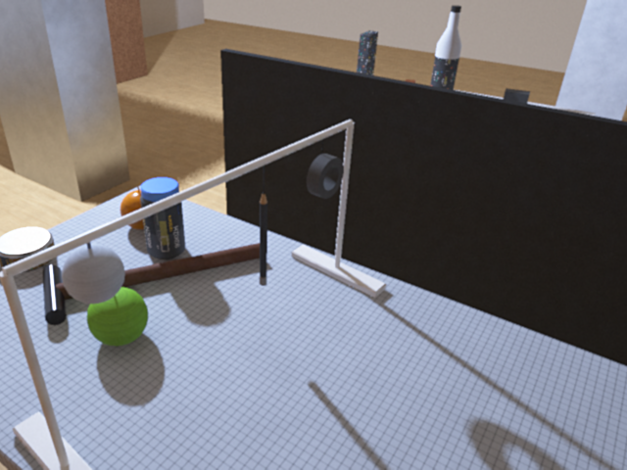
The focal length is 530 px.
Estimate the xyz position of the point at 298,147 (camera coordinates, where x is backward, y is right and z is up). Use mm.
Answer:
(-621, -18, 103)

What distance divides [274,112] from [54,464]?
0.826m

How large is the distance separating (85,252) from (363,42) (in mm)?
1649

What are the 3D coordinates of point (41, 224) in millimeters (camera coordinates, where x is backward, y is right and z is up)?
(-2038, -1088, 41)

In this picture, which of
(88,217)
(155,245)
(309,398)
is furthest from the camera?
(88,217)

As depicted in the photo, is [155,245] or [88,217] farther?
[88,217]

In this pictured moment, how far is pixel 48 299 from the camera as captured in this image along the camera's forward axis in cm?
69.4

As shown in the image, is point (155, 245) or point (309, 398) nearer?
point (309, 398)

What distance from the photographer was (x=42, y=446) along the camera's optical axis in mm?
519

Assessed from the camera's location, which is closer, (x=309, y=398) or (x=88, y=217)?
(x=309, y=398)

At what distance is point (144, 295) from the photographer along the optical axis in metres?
0.753

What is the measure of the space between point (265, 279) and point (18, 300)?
1.041 ft

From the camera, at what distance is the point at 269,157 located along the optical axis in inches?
23.09

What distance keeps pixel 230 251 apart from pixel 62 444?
1.278 ft

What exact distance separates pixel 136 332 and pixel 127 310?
31 mm

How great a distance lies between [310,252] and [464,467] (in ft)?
1.316

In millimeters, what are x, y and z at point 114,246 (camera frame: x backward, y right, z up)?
(-857, -332, -19)

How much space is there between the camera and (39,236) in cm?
80.6

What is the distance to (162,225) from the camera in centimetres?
79.3

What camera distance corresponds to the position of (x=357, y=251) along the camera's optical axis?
118.8 cm

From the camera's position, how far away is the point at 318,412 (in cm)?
59.6

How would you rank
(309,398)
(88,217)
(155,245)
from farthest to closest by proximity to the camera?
(88,217) > (155,245) > (309,398)

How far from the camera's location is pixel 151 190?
2.541 ft
